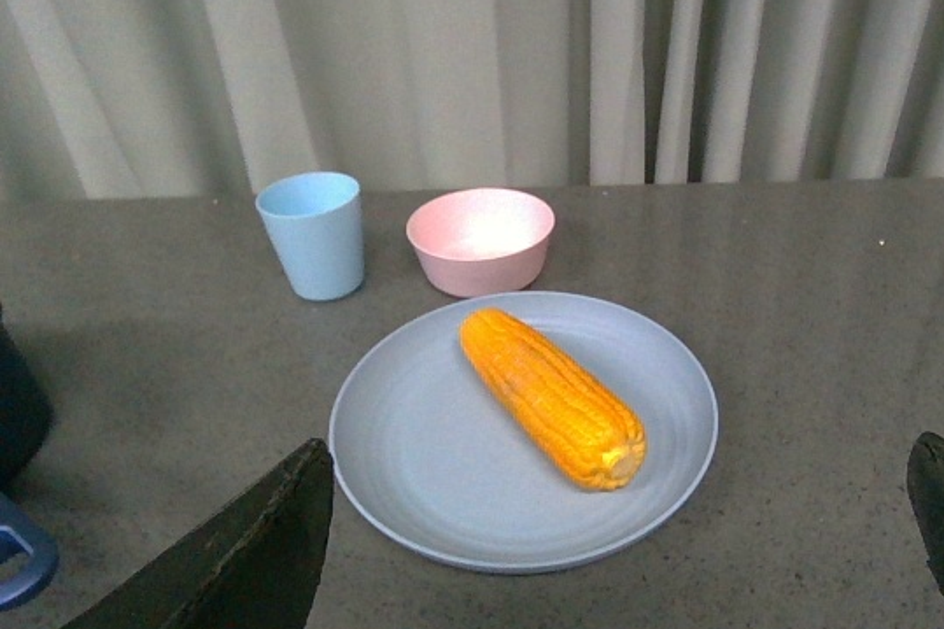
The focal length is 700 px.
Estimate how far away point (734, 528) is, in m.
0.37
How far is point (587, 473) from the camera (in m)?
0.37
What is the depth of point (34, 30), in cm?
62.4
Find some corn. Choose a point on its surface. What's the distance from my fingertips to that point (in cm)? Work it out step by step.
Where the fingertips would meet: at (615, 455), depth: about 10.0 cm
Corn: at (547, 393), depth: about 39.2 cm
Forward = object depth - fingertip depth = 39.2 - 10.0 = 29.2 cm
Right of the fingertips: about -1.5 cm
Down from the fingertips: about 3.0 cm
Distance = sqrt(forward^2 + right^2 + down^2) = sqrt(29.2^2 + (-1.5)^2 + 3.0^2) = 29.4 cm
